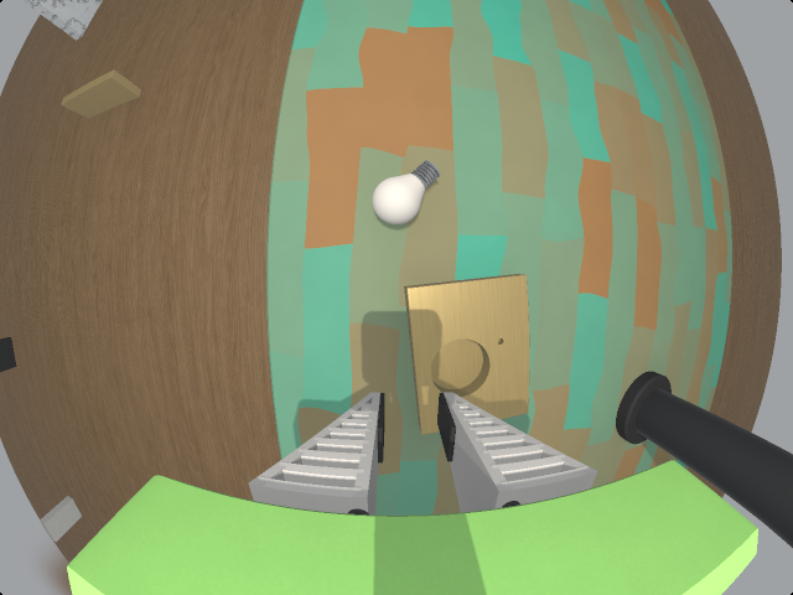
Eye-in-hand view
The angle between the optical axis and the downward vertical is 7°.
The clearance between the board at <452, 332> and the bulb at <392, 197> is 47mm.
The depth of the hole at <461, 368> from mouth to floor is 16mm.
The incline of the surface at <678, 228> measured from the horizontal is 0°.
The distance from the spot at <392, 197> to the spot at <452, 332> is 108mm.
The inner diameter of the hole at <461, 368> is 48mm.
